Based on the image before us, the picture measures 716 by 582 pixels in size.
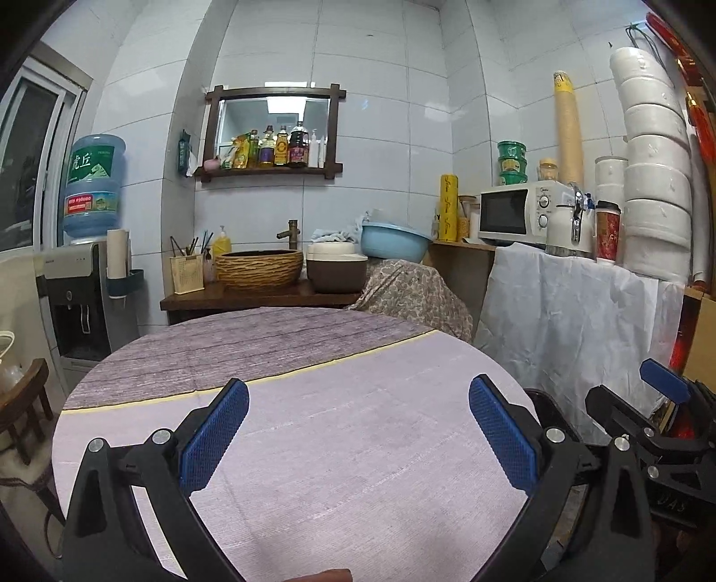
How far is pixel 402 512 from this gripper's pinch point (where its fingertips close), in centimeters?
16.5

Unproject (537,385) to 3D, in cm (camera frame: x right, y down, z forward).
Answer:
(55.5, 26.6, 69.8)

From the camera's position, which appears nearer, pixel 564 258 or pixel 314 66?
pixel 564 258

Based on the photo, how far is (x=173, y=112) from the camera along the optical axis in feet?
2.386

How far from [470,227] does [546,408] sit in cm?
96.3

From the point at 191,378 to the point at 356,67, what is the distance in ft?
5.712

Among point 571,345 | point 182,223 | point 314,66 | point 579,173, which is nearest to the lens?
point 571,345

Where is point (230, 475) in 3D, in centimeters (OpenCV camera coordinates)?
(-12.8, 17.4, 21.0)

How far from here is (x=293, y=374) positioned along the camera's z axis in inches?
16.65

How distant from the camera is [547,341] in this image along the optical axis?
2.192ft

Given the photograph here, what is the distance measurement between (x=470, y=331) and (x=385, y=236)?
23.12 inches

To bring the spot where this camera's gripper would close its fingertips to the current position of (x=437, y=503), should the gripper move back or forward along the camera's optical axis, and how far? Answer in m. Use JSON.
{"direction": "forward", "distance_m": 0.062}

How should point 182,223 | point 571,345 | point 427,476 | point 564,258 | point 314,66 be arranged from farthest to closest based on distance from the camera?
point 314,66
point 182,223
point 564,258
point 571,345
point 427,476

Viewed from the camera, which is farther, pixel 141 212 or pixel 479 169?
pixel 479 169

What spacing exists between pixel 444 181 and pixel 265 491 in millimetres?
1459

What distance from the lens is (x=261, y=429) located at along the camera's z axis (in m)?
0.288

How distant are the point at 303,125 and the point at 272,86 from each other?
1.093ft

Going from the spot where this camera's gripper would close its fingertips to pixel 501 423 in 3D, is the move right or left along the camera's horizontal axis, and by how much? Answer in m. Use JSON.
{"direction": "right", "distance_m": 0.049}

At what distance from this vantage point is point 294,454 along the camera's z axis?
0.255 meters

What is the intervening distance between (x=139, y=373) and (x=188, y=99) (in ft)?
4.031

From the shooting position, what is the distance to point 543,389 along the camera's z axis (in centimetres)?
66.8

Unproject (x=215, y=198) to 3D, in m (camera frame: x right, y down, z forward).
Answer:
(-0.748, -0.531, 1.218)

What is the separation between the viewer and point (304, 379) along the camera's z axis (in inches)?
16.20

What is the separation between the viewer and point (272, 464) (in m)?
0.236

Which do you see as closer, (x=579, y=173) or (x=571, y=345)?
(x=571, y=345)

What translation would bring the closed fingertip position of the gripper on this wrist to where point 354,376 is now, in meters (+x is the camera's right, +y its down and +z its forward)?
(-0.008, 0.088, 0.299)

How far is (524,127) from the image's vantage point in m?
1.102
